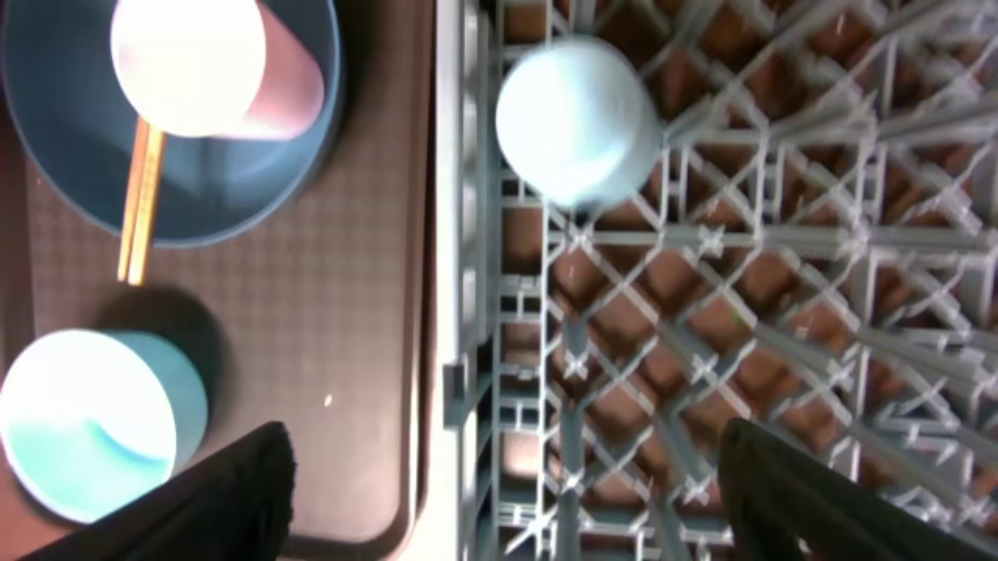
Check whether the brown tray seen at (306, 287) sits less than 60 cm away from the jaw tips. (yes/no)

Yes

How far apart sideways are the gripper tips and the pale-pink cup seen at (220, 77), and in what direction? A rough figure will do. Reply in plain English.

13 cm to the left.

Is the light-blue cup seen at (102, 395) right of the gripper or left of it? Reply in plain English.

left

camera view, up or down, to get the fingers pointed at the pale-pink cup seen at (220, 77)
Reply in plain English.

It has to go up to point at the pale-pink cup seen at (220, 77).

How far ahead, along the approach direction, is the pale-pink cup seen at (220, 77) from the gripper fingers? A rough figure will do. Reply in plain English.

Roughly 17 cm ahead of the tips.

